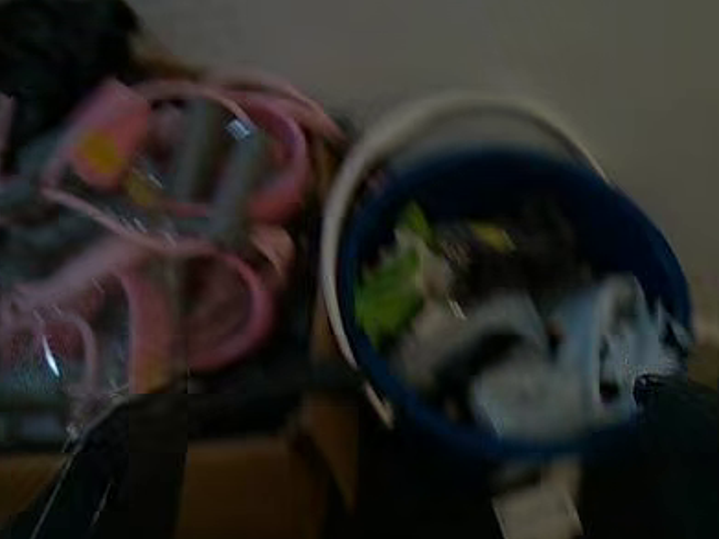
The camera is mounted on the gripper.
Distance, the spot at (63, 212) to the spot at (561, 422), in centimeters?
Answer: 44 centimeters.
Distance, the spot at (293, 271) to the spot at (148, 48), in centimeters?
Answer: 29 centimeters.
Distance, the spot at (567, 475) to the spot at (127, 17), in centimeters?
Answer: 67 centimeters.
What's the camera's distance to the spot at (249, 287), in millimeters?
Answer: 612 millimeters.
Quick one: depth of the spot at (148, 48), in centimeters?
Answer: 75 centimeters.
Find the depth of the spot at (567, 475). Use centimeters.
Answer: 83 centimeters.
